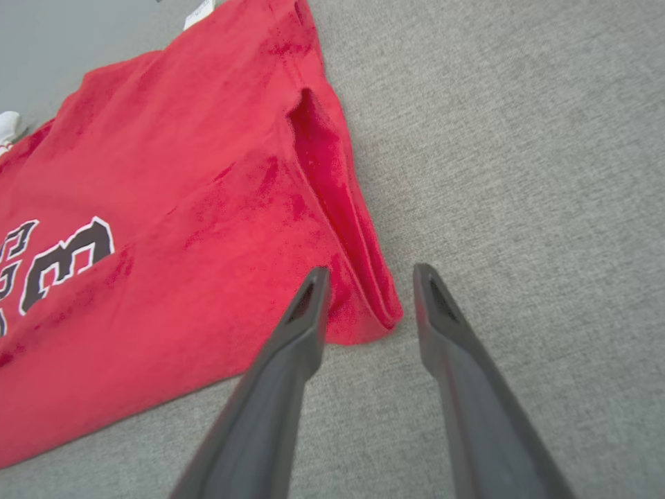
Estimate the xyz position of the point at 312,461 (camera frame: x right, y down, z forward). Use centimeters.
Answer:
(-0.7, 7.6, 12.3)

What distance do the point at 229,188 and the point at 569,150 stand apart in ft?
0.463

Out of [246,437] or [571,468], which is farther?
[571,468]

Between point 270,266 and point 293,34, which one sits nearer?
point 270,266

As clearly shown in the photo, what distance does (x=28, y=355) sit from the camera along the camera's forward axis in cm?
20.0

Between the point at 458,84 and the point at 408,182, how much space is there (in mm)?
49

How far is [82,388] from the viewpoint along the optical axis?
17.5cm

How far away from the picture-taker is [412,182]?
13.6 centimetres

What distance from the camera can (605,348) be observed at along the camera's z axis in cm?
9.6

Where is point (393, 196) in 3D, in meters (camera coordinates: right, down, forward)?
(0.025, -0.022, 0.138)

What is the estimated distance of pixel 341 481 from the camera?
118 millimetres

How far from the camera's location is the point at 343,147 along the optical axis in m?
0.146

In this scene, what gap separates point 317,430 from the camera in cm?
12.6

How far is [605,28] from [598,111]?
4.0cm

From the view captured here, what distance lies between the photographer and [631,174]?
105 millimetres

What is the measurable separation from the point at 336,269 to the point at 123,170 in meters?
0.160

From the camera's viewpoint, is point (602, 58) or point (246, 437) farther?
point (602, 58)

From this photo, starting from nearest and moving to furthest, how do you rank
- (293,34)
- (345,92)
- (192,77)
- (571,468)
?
(571,468)
(345,92)
(293,34)
(192,77)

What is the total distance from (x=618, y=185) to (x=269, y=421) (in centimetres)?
12.7

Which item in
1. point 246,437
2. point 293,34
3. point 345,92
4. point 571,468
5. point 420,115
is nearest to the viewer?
point 246,437

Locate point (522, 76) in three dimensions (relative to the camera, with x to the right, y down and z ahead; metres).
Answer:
(0.077, -0.070, 0.131)

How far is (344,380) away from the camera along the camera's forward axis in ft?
0.414

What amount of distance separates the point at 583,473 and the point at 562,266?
61mm
